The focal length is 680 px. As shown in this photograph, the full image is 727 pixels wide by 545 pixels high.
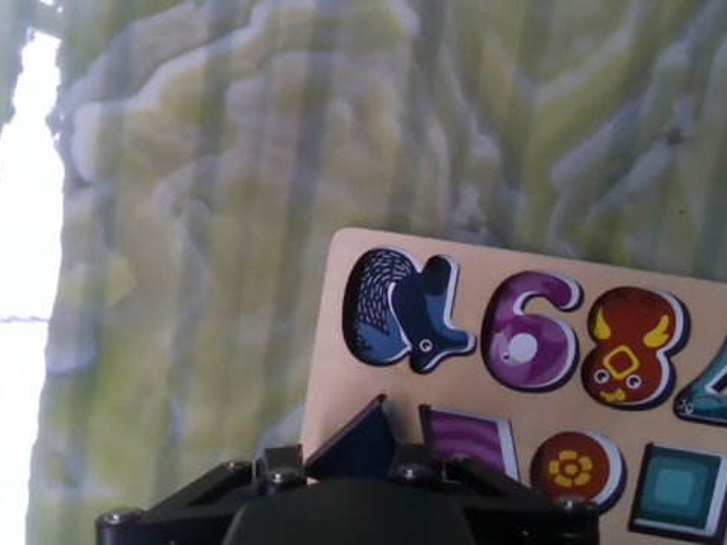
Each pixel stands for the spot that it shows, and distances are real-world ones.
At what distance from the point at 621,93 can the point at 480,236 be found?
0.246ft

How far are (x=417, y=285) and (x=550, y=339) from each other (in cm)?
5.6

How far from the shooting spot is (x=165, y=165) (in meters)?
0.275

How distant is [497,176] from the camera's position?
26.7cm

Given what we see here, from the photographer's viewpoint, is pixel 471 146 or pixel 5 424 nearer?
pixel 471 146

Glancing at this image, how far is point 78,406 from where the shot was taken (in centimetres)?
29.1

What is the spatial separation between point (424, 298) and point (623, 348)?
0.259 feet

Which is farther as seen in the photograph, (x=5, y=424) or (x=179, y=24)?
(x=5, y=424)

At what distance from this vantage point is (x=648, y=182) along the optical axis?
0.263 meters

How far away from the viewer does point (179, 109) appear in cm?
27.2

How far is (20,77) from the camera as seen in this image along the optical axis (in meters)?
0.274

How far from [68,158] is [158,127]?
0.039 m

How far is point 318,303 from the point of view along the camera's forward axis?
0.913ft

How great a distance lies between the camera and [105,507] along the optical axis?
0.296 metres

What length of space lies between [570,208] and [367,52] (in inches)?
3.91

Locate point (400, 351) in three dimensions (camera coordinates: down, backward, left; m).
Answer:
(0.032, -0.273, -0.015)

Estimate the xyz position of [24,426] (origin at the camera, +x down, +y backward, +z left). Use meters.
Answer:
(0.066, -0.294, 0.145)

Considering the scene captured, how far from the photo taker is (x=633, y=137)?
262 mm

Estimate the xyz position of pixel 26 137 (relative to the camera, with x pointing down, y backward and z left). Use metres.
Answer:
(-0.055, -0.277, 0.136)

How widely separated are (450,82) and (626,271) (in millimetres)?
99

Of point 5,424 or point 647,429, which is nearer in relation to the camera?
point 647,429
